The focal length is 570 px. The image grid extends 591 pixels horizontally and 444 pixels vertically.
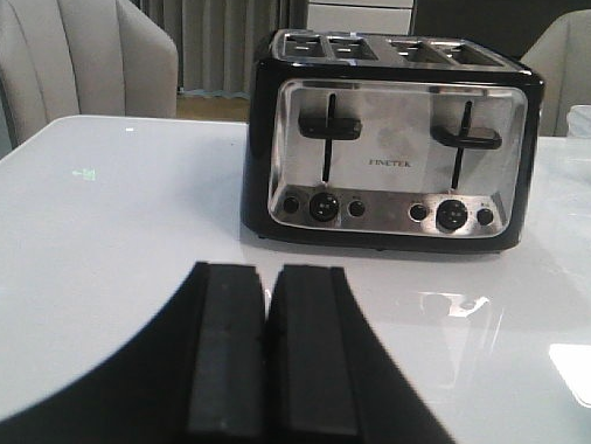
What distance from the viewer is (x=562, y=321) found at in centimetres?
47.0

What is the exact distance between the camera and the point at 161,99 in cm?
161.1

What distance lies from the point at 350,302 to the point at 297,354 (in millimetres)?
20

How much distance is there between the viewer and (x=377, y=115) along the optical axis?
0.491 m

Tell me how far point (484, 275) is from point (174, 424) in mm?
495

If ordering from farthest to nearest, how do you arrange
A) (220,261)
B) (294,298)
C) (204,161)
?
(204,161), (220,261), (294,298)

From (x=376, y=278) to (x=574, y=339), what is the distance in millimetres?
153

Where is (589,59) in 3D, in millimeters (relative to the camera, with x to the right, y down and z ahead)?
(844, -470, 1669)

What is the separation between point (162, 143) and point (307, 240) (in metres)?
0.361

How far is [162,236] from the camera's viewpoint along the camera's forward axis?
0.551m

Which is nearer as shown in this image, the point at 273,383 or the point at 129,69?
the point at 273,383

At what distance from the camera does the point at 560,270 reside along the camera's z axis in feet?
1.793

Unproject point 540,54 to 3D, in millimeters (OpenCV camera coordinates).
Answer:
(699, -481, 1652)

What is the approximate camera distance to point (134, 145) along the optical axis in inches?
31.13

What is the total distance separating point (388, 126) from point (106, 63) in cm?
124.0

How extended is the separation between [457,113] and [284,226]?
0.590 ft

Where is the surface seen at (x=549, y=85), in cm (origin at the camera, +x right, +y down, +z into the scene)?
(73.5, -39.6, 168.0)

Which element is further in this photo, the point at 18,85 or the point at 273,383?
the point at 18,85

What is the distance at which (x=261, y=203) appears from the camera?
1.712 ft

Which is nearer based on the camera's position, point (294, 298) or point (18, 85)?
point (294, 298)

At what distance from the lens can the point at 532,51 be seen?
1.662 m

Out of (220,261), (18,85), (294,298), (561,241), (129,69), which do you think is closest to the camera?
(294,298)

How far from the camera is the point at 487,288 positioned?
1.668 feet
